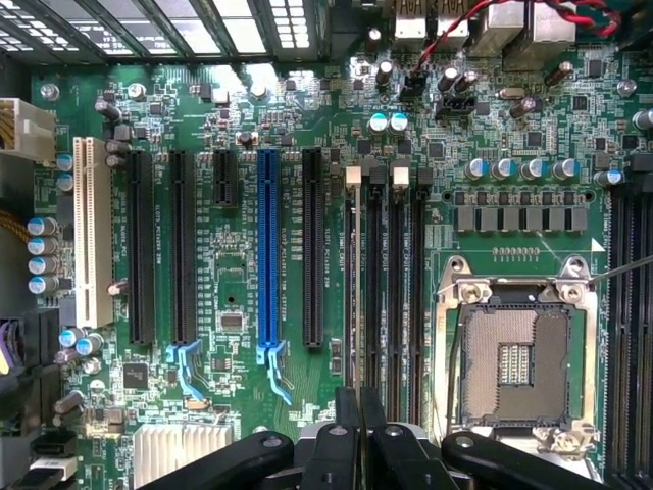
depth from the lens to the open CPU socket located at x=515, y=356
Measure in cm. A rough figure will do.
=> 19
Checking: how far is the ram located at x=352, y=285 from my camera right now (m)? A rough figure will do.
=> 0.19
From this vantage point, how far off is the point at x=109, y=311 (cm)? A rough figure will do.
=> 19
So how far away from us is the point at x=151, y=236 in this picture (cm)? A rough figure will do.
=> 19
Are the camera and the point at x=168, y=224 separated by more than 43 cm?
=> No
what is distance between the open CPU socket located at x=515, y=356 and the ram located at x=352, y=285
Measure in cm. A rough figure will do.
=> 8
